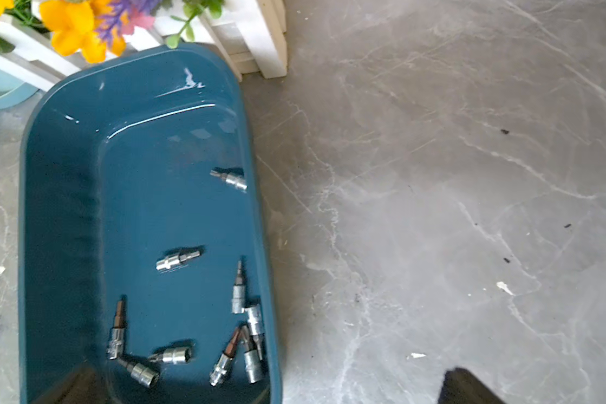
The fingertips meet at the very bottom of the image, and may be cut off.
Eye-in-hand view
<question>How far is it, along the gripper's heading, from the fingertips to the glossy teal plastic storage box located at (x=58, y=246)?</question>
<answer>0.157 meters forward.</answer>
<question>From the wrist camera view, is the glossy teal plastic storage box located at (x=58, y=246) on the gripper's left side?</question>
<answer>Yes</answer>
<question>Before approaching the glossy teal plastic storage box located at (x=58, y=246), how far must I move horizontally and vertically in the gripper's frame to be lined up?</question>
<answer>0.154 meters left, then 0.075 meters down.</answer>
